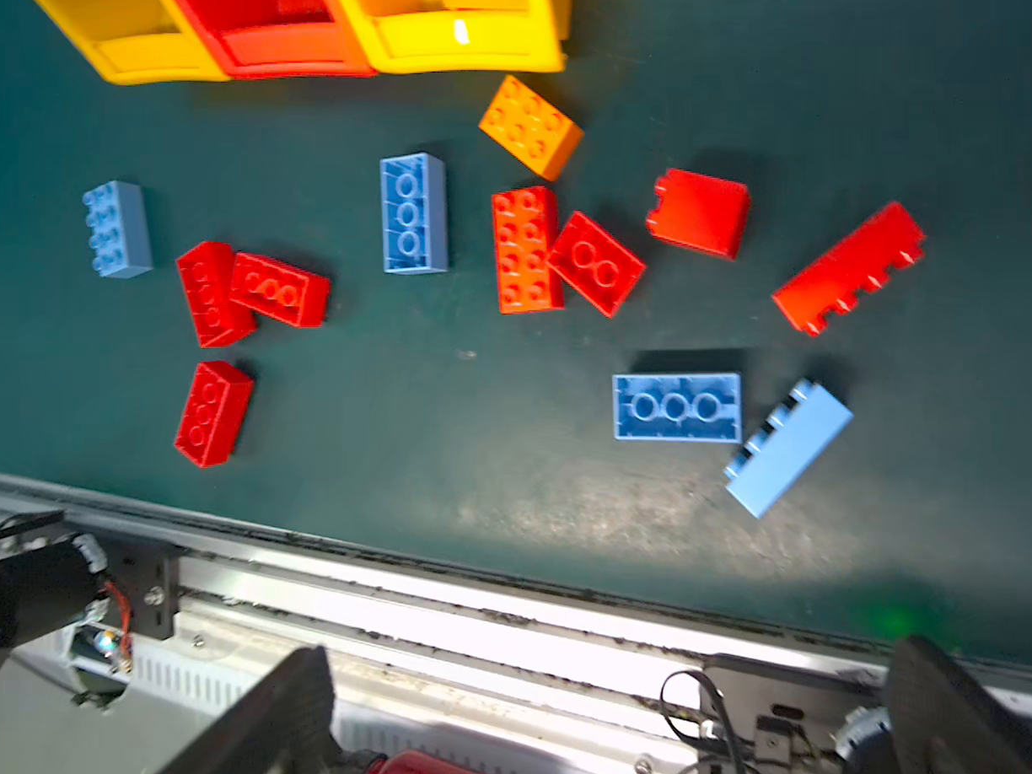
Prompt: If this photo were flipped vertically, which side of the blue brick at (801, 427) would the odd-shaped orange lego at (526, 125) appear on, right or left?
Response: Left

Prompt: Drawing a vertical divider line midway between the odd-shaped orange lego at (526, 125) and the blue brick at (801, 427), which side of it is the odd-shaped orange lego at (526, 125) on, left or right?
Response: Left

